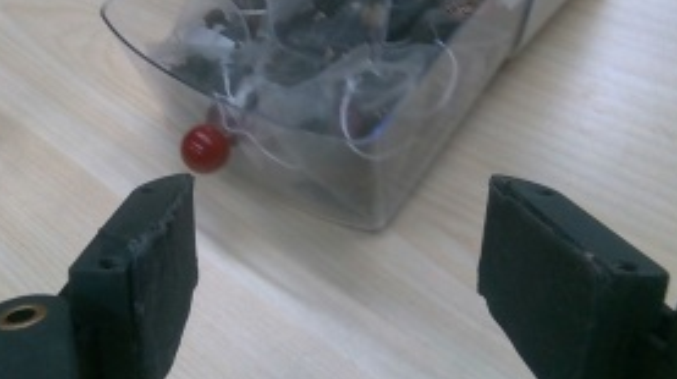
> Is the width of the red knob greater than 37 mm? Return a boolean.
False
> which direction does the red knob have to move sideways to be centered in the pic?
Right.
